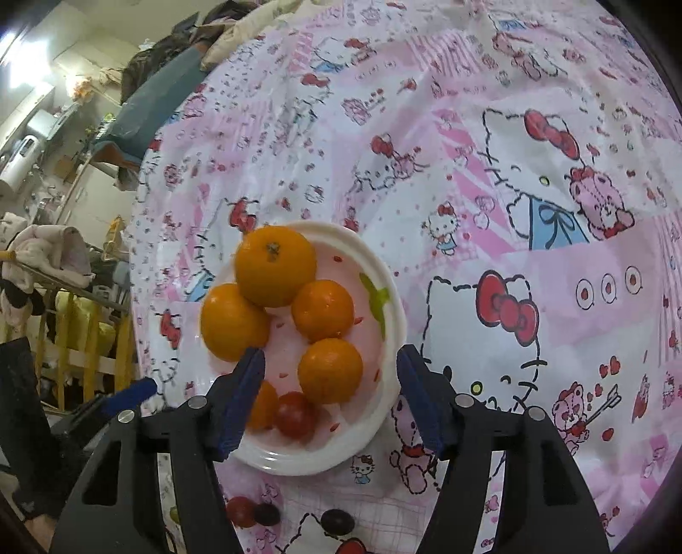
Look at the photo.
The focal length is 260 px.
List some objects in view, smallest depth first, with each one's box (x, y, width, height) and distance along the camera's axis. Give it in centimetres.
1. white plate: [233, 221, 174, 255]; 14.8 cm
2. orange fruit: [298, 338, 65, 66]; 14.9 cm
3. red tomato: [274, 392, 45, 49]; 15.6 cm
4. orange fruit: [291, 280, 64, 62]; 16.4 cm
5. orange fruit: [246, 380, 32, 51]; 17.2 cm
6. orange fruit: [234, 226, 83, 82]; 17.2 cm
7. orange fruit: [200, 283, 70, 78]; 18.2 cm

